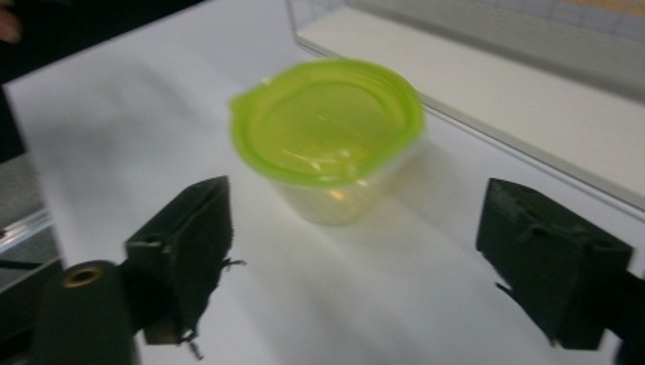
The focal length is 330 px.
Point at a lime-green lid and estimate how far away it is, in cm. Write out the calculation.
Pixel: (330, 117)
Endpoints: (233, 122), (422, 122)
Apparent size = 422 - 233 = 189 px
True size ≈ 10.2 cm
Distance = focal length × true size / apparent size = 330 × 10.2 / 189 = 17.8 cm
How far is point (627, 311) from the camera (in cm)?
6.1
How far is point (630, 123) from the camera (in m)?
0.21
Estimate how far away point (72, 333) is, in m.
0.05
